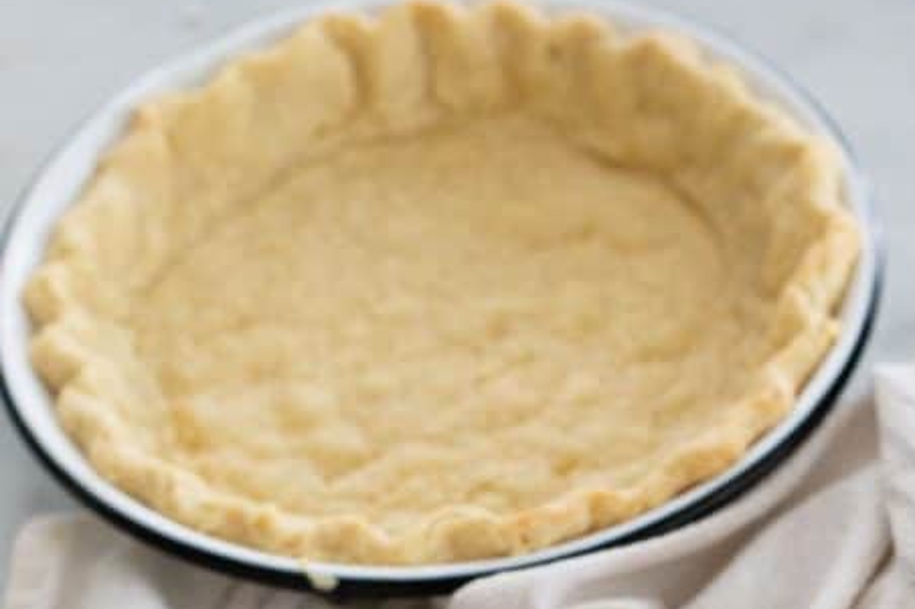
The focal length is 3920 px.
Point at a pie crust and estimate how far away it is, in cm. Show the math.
Location: (444, 282)
Endpoints: (33, 344), (855, 225)
Apparent size = sqrt((855 - 33)^2 + (344 - 225)^2) = 831 px
Real size ≈ 22.8 cm
Depth = focal length * real size / apparent size = 3920 * 22.8 / 831 = 107.6 cm
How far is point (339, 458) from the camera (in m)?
1.042
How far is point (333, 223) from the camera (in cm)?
110.9
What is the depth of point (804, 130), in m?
1.088
